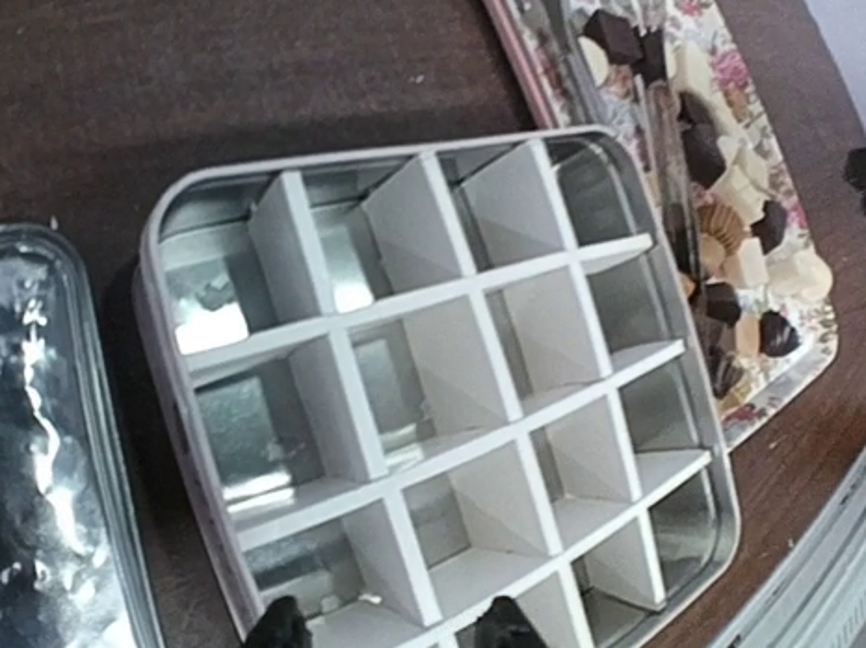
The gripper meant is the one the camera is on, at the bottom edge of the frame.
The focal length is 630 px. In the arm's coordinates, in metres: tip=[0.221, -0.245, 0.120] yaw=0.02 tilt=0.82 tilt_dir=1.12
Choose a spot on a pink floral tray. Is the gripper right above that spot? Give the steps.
Pink floral tray: pixel (774, 383)
Where the gripper would land: (247, 550)
Gap right in the image ≈ 0.301 m
Gap up in the image ≈ 0.070 m
Image right, in the arm's axes = (cos(yaw), sin(yaw)) = (cos(0.02), sin(0.02)) = (1.000, 0.020)
Image up, in the arm's axes = (-sin(yaw), cos(yaw)) = (-0.020, 1.000)
Move = gap right × image right + gap up × image up = 0.301 × (1.000, 0.020) + 0.070 × (-0.020, 1.000) = (0.300, 0.076) m
Goal = tip + move = (0.221, -0.245) + (0.300, 0.076) = (0.521, -0.169) m
Distance to move = √(0.300² + 0.076²) = 0.309 m
Lined up (within 0.02 m)? 0.309 ≥ 0.02, so no
